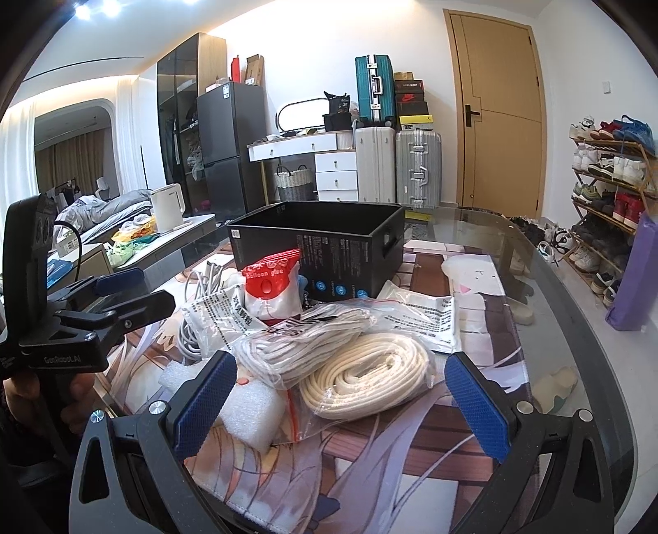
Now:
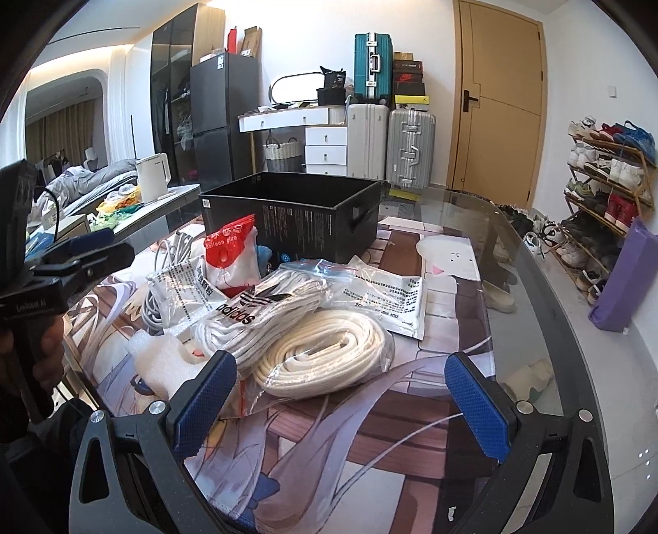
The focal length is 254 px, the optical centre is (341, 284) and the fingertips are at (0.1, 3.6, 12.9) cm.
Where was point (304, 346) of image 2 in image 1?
[352, 370]
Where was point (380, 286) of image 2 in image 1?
[416, 308]
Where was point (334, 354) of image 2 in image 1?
[381, 375]
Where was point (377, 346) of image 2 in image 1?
[422, 365]
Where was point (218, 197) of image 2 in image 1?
[248, 227]
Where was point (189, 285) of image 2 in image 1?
[226, 315]
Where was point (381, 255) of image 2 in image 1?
[410, 278]
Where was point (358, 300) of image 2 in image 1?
[396, 323]
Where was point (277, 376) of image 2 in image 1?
[328, 400]
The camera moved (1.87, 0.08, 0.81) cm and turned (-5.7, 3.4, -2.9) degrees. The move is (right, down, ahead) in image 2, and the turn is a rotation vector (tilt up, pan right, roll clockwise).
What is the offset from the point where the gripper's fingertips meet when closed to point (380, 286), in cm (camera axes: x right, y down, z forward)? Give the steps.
Match in image 1: (416, 308)
Lens distortion: too large to triangulate
Depth ≈ 21.1 cm
Right of the camera = (x - centre x) * depth / focal length = (380 - 341) * 21.1 / 254 = 3.2 cm
Down from the camera = (y - centre y) * depth / focal length = (286 - 284) * 21.1 / 254 = 0.2 cm
Offset = (right, down, depth) - fingertips = (3.2, 0.2, 21.1) - (0.1, 3.6, 12.9) = (3.1, -3.4, 8.2) cm
Between the fingers? no
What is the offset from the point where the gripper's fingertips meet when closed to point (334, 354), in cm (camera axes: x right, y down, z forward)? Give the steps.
Match in image 1: (381, 375)
Lens distortion: too large to triangulate
Depth ≈ 14.6 cm
Right of the camera ≈ -0.4 cm
Down from the camera ≈ 4.2 cm
Offset = (right, down, depth) - fingertips = (-0.4, 4.2, 14.6) - (0.1, 3.6, 12.9) = (-0.5, 0.6, 1.7) cm
Between the fingers? maybe
